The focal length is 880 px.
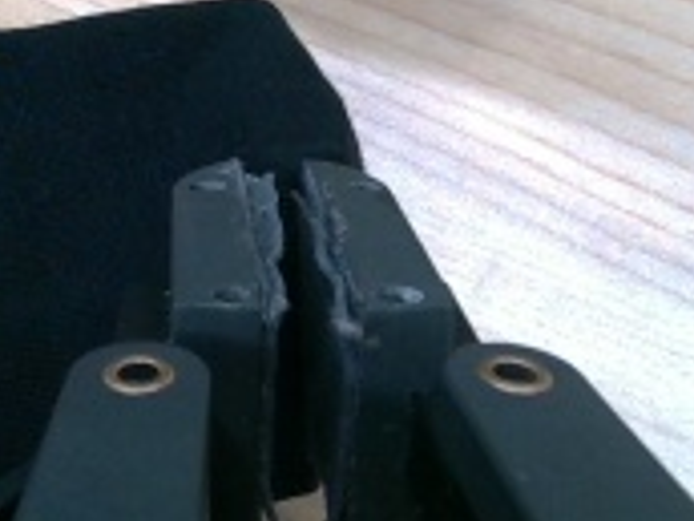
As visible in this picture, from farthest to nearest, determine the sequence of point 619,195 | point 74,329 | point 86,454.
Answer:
point 619,195 > point 74,329 > point 86,454

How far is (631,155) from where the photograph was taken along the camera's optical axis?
14.5cm

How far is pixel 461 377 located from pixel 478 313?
0.218 ft

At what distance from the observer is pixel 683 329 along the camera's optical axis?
0.442 feet

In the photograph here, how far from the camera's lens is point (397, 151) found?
153 millimetres

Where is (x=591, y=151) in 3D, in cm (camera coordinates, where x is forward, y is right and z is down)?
(14.7, 3.8, -1.8)

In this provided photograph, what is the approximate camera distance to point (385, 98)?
0.515 ft

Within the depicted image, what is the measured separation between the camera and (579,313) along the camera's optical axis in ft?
0.453

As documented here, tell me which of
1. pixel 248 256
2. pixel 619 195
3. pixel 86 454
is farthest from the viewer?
pixel 619 195

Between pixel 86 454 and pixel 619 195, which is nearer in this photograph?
pixel 86 454

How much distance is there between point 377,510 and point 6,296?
0.074 metres

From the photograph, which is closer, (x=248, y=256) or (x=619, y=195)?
(x=248, y=256)

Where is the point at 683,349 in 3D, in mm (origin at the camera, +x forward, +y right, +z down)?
(134, 46, 12)

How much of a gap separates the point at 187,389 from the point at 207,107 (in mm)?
67

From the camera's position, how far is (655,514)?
0.061 metres

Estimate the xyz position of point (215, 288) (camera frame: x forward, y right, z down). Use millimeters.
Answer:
(78, -12, 3)

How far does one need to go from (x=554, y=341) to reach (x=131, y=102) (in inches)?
2.88

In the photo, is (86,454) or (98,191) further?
(98,191)

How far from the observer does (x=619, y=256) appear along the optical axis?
0.459ft

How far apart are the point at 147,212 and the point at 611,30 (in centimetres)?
8.4

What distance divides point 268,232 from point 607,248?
66mm

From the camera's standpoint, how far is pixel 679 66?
0.149m

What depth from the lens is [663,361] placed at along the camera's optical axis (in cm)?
13.4
